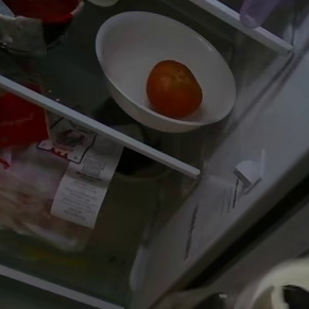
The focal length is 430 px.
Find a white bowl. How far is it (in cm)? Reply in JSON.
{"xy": [128, 60], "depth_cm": 49.8}
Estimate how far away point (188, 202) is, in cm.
53.4
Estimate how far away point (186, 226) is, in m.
0.516
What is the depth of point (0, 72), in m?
0.471
